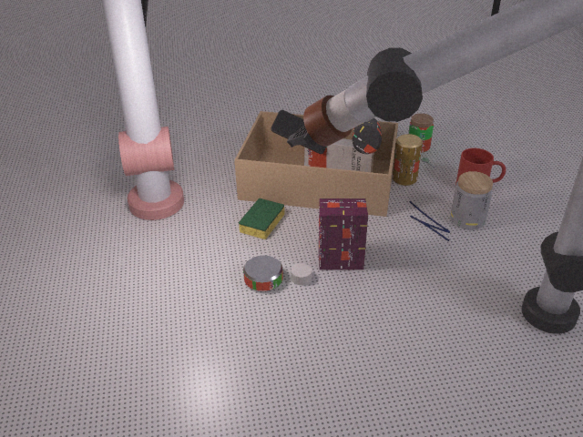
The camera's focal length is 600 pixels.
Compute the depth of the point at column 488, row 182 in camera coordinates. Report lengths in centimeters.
139
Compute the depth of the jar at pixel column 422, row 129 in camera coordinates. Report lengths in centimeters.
167
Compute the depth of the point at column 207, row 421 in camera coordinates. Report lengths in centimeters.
103
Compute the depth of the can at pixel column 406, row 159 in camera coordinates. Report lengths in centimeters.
153
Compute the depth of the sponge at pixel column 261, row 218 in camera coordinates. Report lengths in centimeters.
143
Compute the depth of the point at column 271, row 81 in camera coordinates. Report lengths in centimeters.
210
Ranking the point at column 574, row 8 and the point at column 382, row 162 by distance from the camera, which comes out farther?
point at column 382, row 162
